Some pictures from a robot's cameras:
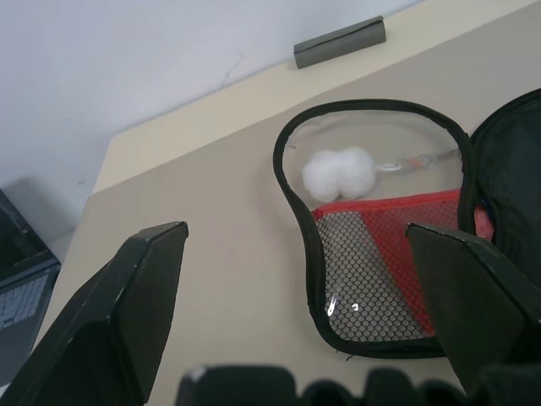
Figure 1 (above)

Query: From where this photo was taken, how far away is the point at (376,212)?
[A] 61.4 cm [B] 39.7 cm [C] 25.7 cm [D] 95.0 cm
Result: C
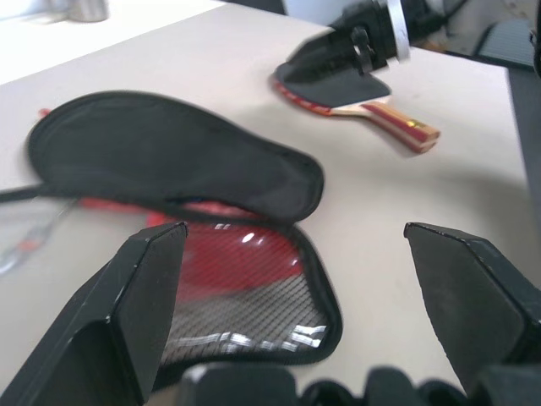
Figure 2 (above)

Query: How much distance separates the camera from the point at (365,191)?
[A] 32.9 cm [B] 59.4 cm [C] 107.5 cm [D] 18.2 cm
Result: A
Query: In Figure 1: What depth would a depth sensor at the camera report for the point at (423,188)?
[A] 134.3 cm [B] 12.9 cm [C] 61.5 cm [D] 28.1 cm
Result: D
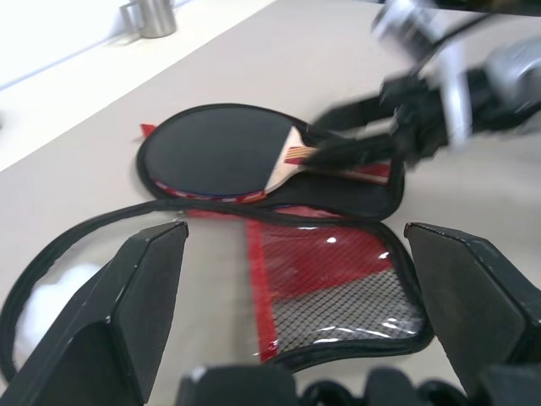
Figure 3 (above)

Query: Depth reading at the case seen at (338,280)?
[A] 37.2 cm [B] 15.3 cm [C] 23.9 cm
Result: C
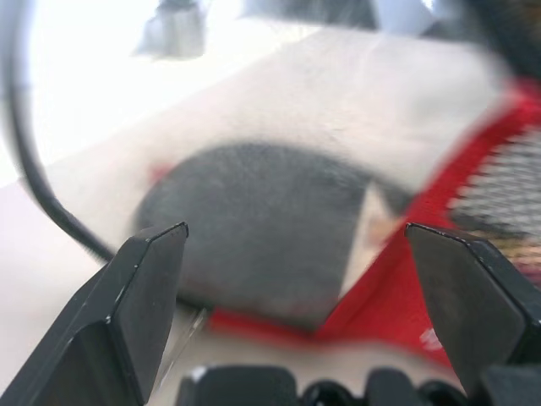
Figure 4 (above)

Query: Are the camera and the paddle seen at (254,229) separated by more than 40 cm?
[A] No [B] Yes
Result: A
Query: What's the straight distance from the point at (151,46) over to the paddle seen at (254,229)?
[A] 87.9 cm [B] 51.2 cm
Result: B
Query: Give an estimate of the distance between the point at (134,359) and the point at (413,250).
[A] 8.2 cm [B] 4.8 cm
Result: A
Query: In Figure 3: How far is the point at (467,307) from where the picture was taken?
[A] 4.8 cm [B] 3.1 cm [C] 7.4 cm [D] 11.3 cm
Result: C
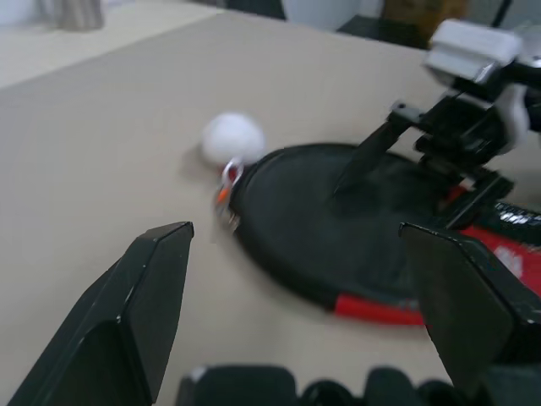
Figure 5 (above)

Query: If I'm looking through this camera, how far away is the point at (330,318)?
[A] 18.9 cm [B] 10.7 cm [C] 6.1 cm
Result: A
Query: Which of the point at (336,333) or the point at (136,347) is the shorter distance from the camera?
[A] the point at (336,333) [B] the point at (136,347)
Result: B
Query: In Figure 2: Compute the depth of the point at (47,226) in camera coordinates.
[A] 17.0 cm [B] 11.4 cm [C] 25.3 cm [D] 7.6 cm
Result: C
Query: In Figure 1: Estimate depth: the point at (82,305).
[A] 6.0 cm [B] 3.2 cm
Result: A
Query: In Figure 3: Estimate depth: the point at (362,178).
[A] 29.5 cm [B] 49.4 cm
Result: A
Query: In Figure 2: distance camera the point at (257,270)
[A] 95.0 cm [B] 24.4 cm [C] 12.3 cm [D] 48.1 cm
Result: B
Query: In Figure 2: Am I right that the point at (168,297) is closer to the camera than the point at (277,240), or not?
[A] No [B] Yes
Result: B
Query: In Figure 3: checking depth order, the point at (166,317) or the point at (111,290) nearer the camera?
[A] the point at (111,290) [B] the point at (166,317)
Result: A
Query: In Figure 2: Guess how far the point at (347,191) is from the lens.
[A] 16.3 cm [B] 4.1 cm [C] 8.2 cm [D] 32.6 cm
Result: D
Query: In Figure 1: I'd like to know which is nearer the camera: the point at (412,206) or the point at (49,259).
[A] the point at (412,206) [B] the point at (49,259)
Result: A
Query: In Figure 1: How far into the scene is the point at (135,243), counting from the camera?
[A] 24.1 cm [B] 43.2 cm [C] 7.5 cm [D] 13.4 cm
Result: C
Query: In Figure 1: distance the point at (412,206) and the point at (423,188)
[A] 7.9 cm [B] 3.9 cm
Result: B
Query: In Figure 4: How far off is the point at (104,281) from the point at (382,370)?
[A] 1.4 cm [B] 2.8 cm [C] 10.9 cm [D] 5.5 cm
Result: D
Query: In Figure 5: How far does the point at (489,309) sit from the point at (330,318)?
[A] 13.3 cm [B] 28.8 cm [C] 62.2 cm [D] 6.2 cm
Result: A
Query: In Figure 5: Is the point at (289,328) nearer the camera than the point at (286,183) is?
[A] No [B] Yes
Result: B
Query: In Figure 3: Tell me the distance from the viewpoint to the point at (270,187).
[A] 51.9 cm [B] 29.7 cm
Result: B
